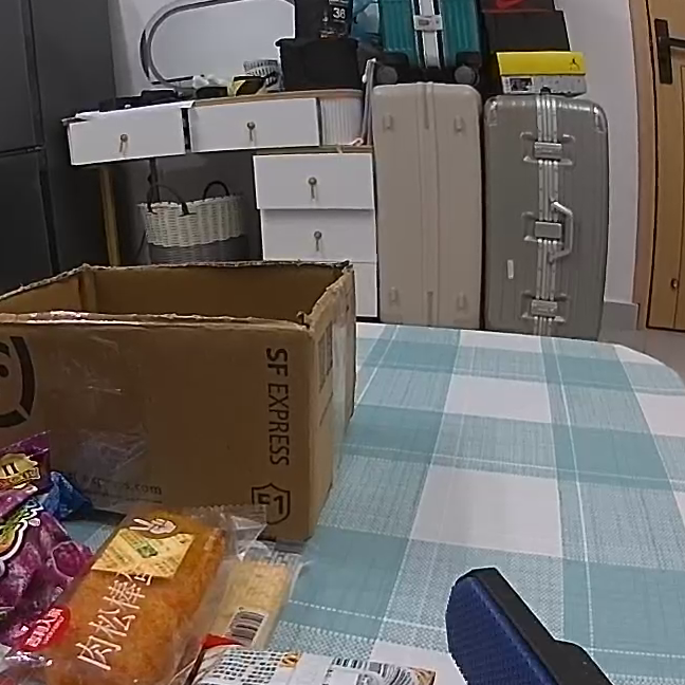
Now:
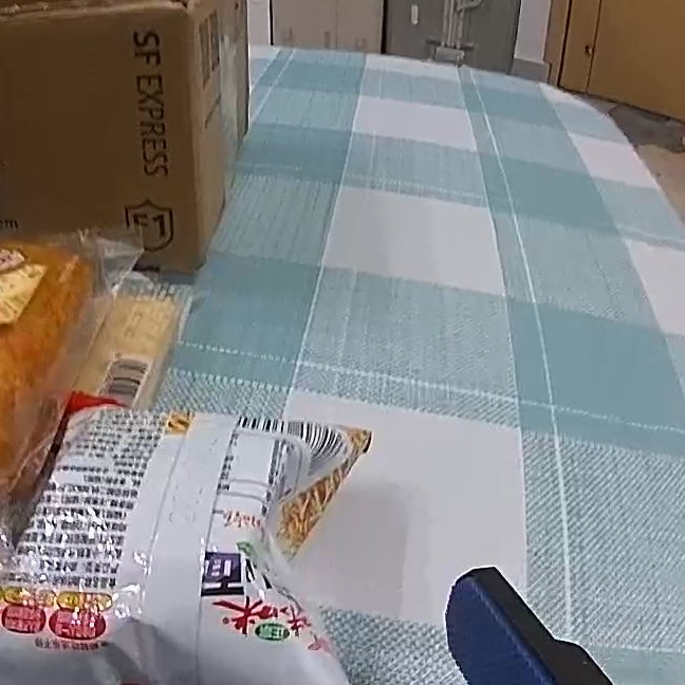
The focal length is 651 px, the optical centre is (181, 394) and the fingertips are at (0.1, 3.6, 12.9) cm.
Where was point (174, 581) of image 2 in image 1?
out of view
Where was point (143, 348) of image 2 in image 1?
[261, 604]
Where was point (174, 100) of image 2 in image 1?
[297, 406]
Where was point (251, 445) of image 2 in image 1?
[341, 677]
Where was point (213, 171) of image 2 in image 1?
[324, 459]
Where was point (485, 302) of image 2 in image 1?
[545, 564]
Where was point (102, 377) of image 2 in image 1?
[227, 625]
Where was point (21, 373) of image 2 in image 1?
[174, 616]
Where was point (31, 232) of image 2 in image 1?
[176, 503]
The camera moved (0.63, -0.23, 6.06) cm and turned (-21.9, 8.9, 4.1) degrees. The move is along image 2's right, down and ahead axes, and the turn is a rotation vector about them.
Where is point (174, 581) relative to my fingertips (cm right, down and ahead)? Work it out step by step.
Match in image 1: out of view, so can't triangulate
Depth ~ 11.6 cm
Right of the camera = (x - centre x) * depth / focal length = (174 - 181) * 11.6 / 651 = -0.1 cm
Down from the camera = (y - centre y) * depth / focal length = (581 - 394) * 11.6 / 651 = 3.3 cm
From the fingertips = (right, down, depth) - fingertips = (-0.1, 3.3, 11.6) - (0.1, 3.6, 12.9) = (-0.2, -0.3, -1.3) cm
Between the fingers? yes
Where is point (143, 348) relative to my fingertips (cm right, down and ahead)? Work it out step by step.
Match in image 1: (261, 604)
Lens distortion: too large to triangulate
Depth ~ 22.0 cm
Right of the camera = (x - centre x) * depth / focal length = (143 - 181) * 22.0 / 651 = -1.3 cm
Down from the camera = (y - centre y) * depth / focal length = (348 - 394) * 22.0 / 651 = -1.6 cm
From the fingertips = (right, down, depth) - fingertips = (-1.3, -1.6, 22.0) - (0.1, 3.6, 12.9) = (-1.4, -5.2, 9.1) cm
Between the fingers? no
